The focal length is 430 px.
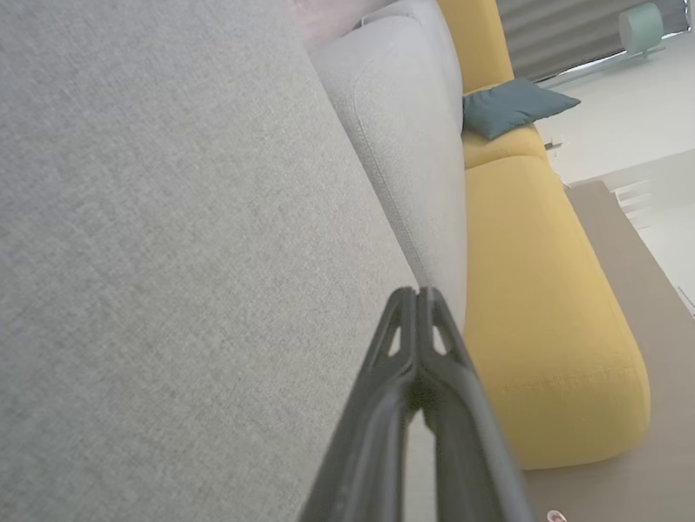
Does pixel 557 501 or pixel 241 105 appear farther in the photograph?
pixel 557 501

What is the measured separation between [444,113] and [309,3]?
0.701 meters

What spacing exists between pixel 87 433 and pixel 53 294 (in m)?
0.047

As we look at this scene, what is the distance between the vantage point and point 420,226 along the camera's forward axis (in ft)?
2.342

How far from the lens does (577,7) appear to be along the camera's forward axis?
3051mm

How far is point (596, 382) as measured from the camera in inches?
28.87

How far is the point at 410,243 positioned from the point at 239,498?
539 mm

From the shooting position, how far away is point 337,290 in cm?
30.6

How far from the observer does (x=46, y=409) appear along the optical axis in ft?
0.468

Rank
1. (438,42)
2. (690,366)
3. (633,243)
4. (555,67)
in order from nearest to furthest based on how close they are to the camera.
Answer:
(690,366), (633,243), (438,42), (555,67)

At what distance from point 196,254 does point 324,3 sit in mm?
1793

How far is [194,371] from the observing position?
0.191m

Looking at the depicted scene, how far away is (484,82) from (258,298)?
111.02 inches

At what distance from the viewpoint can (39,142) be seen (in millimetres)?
160

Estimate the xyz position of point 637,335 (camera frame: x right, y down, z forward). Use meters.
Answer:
(0.806, 0.209, 1.073)

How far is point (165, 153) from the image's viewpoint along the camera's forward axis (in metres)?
0.206

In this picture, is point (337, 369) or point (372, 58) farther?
point (372, 58)

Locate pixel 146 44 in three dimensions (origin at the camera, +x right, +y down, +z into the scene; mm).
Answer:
(-94, -103, 215)

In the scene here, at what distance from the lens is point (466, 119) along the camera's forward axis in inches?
76.67

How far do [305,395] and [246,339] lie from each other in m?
0.052

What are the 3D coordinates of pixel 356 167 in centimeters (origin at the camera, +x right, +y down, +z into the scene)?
(1.0, -9.5, 43.6)

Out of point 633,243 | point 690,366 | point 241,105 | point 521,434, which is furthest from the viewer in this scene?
point 633,243

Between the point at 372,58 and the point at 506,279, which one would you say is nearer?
the point at 372,58
